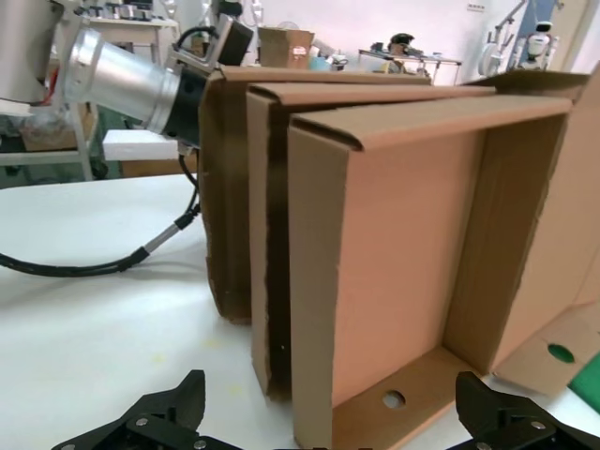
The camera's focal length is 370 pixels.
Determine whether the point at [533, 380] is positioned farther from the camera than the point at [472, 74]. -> Nope.
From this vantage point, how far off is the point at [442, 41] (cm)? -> 537.9 cm.
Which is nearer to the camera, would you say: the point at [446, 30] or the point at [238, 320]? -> The point at [238, 320].
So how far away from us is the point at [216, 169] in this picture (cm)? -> 32.2 cm.
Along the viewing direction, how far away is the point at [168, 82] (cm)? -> 35.6 cm.
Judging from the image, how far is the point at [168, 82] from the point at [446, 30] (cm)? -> 610.3 cm.
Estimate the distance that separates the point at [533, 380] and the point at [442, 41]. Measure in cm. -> 610.0 cm.
